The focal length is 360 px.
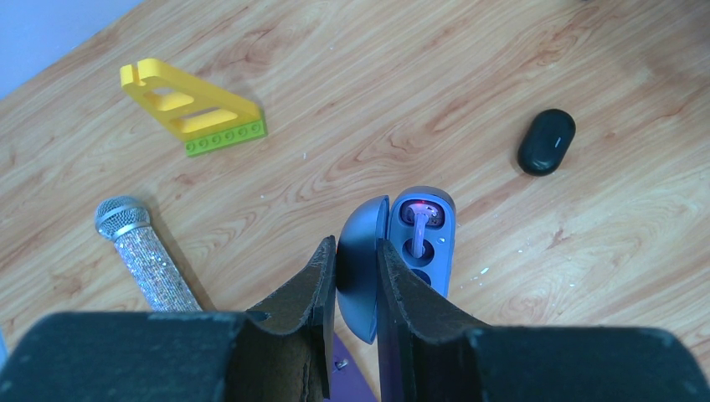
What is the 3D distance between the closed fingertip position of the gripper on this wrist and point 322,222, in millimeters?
235

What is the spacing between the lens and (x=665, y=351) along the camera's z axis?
0.108 ft

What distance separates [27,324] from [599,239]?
2.078ft

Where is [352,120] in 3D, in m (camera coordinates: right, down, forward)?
(-0.010, -0.090, 0.390)

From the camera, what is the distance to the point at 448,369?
4.3cm

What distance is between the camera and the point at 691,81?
1.110 feet

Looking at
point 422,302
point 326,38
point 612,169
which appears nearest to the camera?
point 422,302

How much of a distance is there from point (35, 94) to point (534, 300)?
0.643 m

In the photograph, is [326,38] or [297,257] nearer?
[297,257]

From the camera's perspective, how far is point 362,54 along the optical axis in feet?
1.304

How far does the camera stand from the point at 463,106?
37.2 cm

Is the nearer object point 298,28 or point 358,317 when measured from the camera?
point 358,317

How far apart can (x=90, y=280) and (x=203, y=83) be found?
280mm

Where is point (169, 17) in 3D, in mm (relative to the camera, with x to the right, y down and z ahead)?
(-239, -233, 446)

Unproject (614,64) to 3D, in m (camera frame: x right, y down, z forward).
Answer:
(0.249, -0.137, 0.352)

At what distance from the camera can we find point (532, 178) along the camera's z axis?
1.153ft

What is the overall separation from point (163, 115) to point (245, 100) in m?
0.079

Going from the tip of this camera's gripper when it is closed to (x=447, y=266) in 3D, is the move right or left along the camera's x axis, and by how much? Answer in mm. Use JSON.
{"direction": "right", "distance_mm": 37}

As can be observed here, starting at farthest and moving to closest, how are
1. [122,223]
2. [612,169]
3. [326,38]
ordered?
[326,38] > [122,223] > [612,169]

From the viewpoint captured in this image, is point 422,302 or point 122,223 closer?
point 422,302

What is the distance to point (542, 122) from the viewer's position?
1.098 feet

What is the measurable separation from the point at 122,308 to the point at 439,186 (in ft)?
1.240

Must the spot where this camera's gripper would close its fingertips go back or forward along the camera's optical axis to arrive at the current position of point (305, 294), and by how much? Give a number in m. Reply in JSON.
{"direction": "back", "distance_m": 0.061}

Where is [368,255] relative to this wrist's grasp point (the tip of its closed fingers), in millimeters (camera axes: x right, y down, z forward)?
(4, 2, -14)

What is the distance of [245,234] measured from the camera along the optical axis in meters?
0.394

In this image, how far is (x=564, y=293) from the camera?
33.4 centimetres

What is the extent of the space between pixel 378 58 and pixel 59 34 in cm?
39.7
